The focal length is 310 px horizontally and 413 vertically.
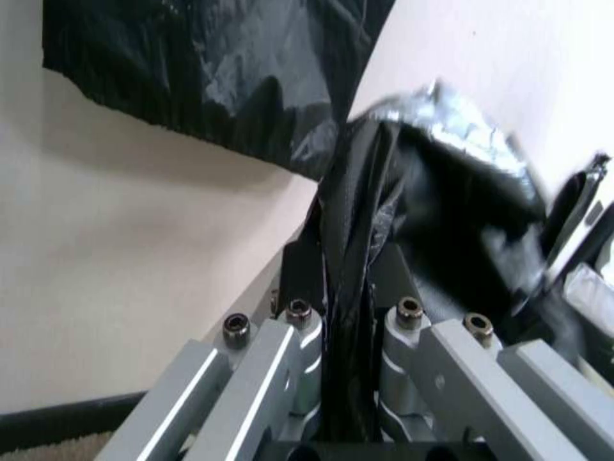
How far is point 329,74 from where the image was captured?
13.21 inches

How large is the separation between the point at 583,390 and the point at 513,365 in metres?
0.014

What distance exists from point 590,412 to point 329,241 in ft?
0.256

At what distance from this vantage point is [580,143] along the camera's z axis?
92.3cm

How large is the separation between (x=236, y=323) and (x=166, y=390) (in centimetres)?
2.7

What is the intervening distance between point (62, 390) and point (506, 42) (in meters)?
0.789

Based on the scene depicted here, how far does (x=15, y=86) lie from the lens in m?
0.242

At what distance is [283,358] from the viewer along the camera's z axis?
0.263 feet

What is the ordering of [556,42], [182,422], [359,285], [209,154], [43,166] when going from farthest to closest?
[556,42] > [209,154] > [43,166] > [359,285] > [182,422]

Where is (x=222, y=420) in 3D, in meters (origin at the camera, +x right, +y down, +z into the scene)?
(-0.017, 0.030, 0.065)

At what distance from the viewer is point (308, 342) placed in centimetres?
9.2

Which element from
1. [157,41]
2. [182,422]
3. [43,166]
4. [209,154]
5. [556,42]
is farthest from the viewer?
[556,42]

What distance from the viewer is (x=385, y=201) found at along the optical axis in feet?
0.403

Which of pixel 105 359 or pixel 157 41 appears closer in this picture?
pixel 157 41

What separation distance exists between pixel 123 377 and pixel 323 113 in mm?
378

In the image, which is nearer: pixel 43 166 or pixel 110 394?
pixel 43 166

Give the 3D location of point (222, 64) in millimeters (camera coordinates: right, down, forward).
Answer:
(-65, -99, 242)

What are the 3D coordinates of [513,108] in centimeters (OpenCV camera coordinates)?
(44.1, -19.8, 64.7)

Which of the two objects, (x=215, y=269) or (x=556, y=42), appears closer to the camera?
(x=215, y=269)

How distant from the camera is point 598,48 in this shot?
72.4cm

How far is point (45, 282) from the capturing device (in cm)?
31.9

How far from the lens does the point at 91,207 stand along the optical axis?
312 millimetres

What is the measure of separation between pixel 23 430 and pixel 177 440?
0.467 meters
